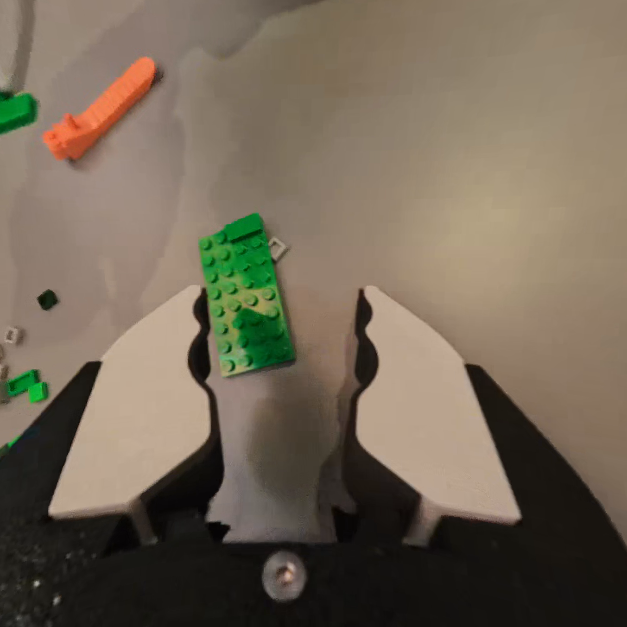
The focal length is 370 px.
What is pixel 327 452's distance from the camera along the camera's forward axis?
5.64 inches

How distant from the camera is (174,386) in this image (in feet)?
0.268

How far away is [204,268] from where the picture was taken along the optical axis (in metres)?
0.164

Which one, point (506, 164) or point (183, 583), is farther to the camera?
point (506, 164)

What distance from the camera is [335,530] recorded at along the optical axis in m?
0.137

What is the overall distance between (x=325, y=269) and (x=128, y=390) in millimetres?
98

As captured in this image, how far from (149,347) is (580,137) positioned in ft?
0.563

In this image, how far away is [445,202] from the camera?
156 mm

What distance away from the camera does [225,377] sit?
0.154 metres

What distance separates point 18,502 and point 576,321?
0.538ft

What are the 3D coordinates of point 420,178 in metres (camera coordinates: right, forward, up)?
(0.043, 0.159, 0.056)

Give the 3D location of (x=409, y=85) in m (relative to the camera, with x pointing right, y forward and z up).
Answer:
(0.041, 0.169, 0.100)

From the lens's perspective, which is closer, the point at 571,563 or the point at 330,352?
the point at 571,563

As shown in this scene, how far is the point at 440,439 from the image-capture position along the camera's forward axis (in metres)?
0.075

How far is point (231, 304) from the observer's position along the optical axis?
0.156 metres

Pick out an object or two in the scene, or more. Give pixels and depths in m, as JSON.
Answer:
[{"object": "orange brick separator", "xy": [100, 112], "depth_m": 0.191}, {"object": "small green tile", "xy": [243, 227], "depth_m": 0.161}, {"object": "green studded plate", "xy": [244, 300], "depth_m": 0.157}]

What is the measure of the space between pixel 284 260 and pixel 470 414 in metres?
0.103
